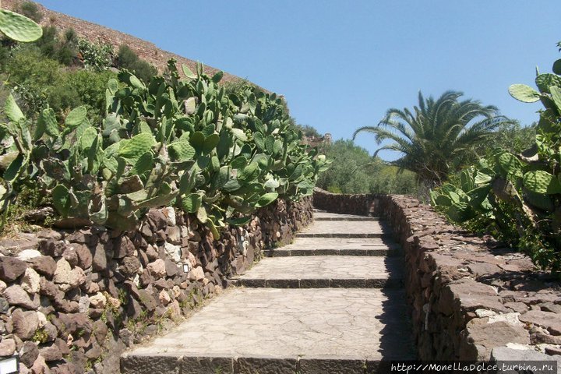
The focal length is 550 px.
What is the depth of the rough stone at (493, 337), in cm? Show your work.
Edges: (461, 339), (529, 339)
Real size ≈ 30.4 cm
Size in pixels = 529 - 461 = 68 px
Depth = focal length · real size / size in pixels = 550 · 30.4 / 68 = 245.9 cm
